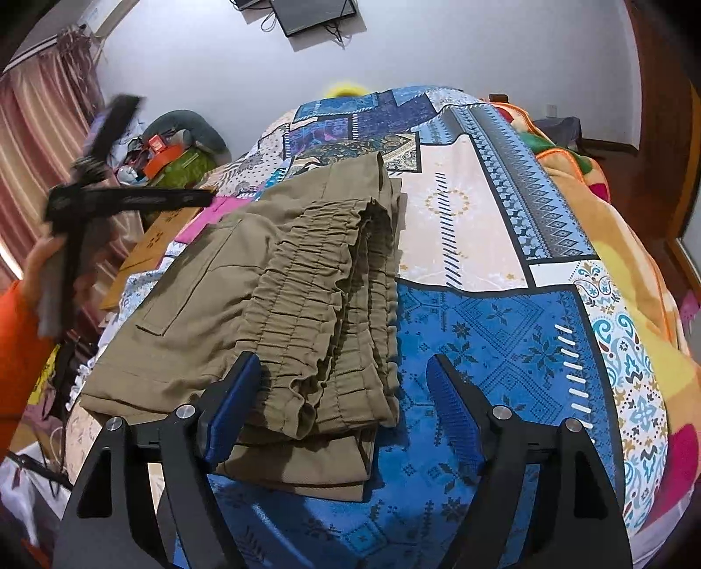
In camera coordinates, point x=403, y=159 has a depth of 36.8 cm.
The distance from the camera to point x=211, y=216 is 56.4 cm.
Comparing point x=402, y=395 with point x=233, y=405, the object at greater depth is point x=402, y=395.
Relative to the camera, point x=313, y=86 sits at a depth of 121.5 cm.
